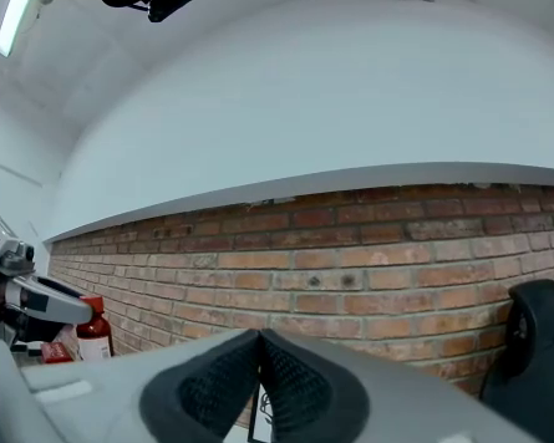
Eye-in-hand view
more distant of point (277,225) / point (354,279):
point (277,225)
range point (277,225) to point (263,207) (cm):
8.1
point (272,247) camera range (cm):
53.6
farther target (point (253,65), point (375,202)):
point (253,65)
